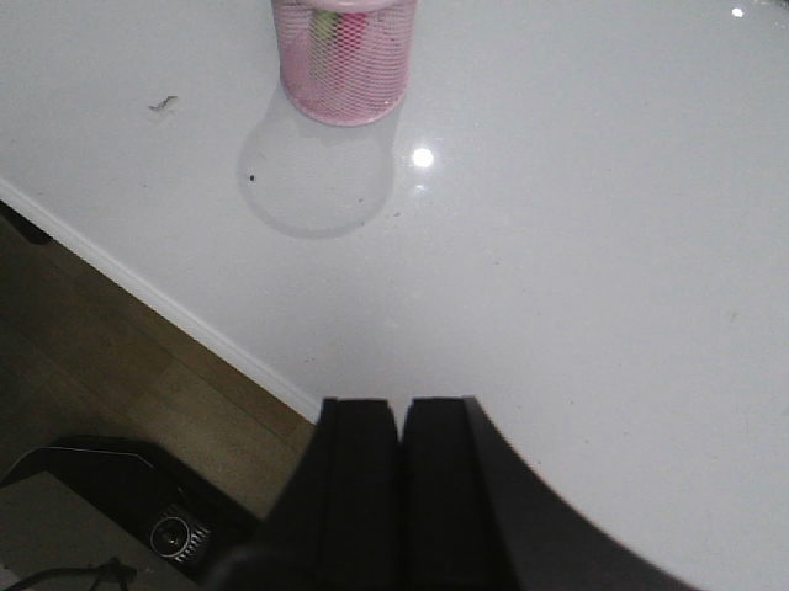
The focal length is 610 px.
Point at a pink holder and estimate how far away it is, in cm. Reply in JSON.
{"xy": [343, 48], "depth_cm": 31.7}
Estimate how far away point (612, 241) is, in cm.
36.3
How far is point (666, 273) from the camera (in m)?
0.358
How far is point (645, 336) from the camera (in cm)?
34.4
